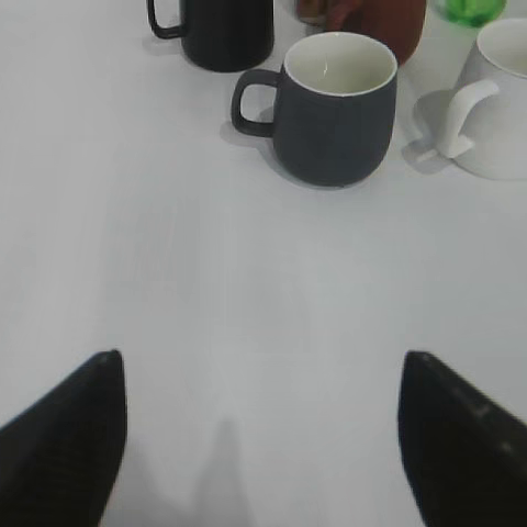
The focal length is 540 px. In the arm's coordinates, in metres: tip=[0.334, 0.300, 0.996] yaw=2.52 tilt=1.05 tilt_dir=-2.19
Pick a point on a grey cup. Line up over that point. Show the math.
Grey cup: pixel (329, 104)
Spot straight below the gripper: below the picture
Error right in the picture ≈ 0.049 m
Error up in the picture ≈ 0.238 m
Picture right, in the arm's axes = (cos(yaw), sin(yaw)) = (cos(2.52), sin(2.52)) = (-0.813, 0.582)
Picture up, in the arm's axes = (-sin(yaw), cos(yaw)) = (-0.582, -0.813)
Move = error right × picture right + error up × picture up = 0.049 × (-0.813, 0.582) + 0.238 × (-0.582, -0.813) = (-0.178, -0.165) m
Target = tip + move = (0.334, 0.300) + (-0.178, -0.165) = (0.156, 0.135) m
Length of the move = √((-0.178)² + (-0.165)²) = 0.243 m
Lined up to begin with (within 0.02 m)? 0.243 ≥ 0.02, so no
